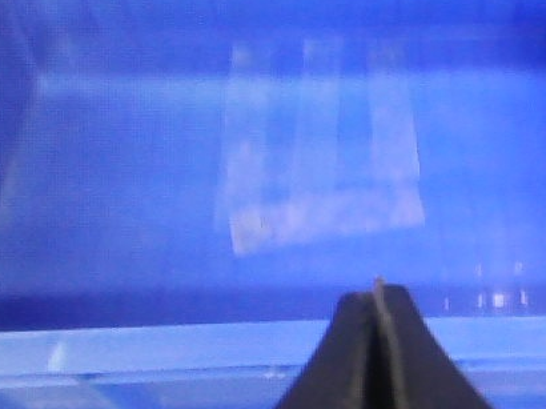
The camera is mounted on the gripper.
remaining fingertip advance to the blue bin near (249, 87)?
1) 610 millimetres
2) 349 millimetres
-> 2)
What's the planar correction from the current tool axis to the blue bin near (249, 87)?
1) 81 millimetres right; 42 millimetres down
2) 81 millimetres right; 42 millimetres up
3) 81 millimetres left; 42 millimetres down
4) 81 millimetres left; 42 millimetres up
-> 3)
